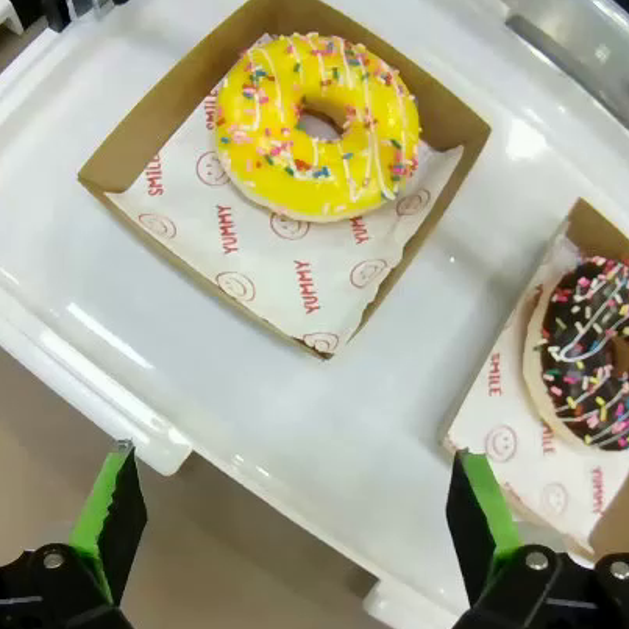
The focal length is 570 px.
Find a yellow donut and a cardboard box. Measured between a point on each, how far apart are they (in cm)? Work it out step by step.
Yellow donut: pixel (308, 178), depth ≈ 22.9 cm
Cardboard box: pixel (492, 405), depth ≈ 25.2 cm
Difference across the image ≈ 13.3 cm
Depth difference = 25.2 - 22.9 = 2.3 cm
Straight-line distance = √(difference across the image² + depth difference²) = √(13.3² + 2.3²) = 13.5 cm
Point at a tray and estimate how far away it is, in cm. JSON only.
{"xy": [333, 440], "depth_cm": 23.9}
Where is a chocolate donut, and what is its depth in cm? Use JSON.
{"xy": [603, 367], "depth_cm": 22.5}
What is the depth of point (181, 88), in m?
0.242
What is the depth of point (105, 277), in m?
0.234
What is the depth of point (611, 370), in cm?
22.5
